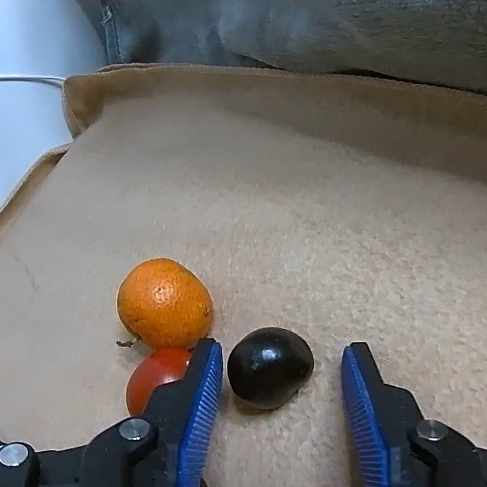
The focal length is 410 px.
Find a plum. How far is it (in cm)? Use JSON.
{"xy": [271, 368], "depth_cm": 11.8}
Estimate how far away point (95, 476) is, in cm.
6.2
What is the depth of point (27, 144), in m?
0.276
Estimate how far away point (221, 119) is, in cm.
21.6
